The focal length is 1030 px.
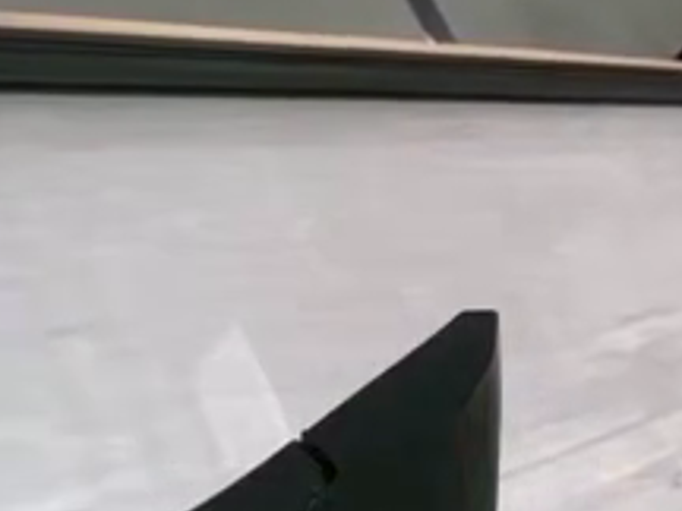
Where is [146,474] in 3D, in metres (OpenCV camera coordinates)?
(-0.060, 0.071, 0.358)

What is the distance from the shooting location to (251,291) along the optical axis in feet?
1.37

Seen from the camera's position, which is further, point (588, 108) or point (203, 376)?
point (588, 108)

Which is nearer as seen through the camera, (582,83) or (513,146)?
(513,146)

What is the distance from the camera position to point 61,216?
401mm

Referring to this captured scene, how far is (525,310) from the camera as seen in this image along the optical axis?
18.87 inches

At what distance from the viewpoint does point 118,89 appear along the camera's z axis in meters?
0.45

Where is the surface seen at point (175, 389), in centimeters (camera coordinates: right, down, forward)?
(-5.5, 4.6, 38.0)

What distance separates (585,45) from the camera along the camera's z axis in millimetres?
2311

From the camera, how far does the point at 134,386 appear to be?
0.37 m

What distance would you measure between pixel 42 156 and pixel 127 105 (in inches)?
1.83

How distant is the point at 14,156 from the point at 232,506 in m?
0.36

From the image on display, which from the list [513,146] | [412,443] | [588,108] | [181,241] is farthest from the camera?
[588,108]

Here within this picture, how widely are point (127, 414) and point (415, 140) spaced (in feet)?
0.69

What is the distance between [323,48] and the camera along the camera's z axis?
497mm

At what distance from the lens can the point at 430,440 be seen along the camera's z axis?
77 millimetres

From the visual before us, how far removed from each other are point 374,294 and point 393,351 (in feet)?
0.09

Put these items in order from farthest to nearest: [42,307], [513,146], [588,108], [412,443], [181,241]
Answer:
[588,108] → [513,146] → [181,241] → [42,307] → [412,443]

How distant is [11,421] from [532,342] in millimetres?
222

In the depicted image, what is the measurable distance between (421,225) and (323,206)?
5.0 centimetres

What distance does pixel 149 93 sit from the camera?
45.2 cm

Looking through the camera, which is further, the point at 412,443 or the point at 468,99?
the point at 468,99

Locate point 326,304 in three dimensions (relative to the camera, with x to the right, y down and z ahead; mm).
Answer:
(-4, 20, 431)
